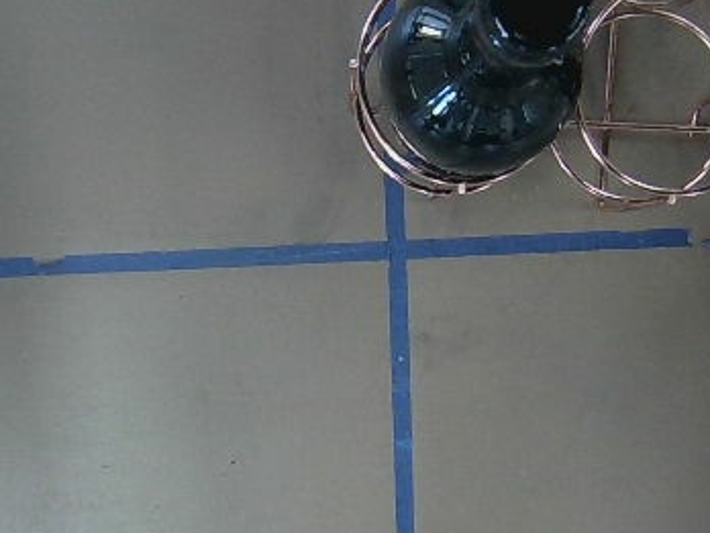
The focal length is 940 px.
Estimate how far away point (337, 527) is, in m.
0.514
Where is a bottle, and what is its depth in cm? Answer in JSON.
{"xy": [506, 103], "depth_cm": 30.5}
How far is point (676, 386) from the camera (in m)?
0.505
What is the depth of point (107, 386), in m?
0.501
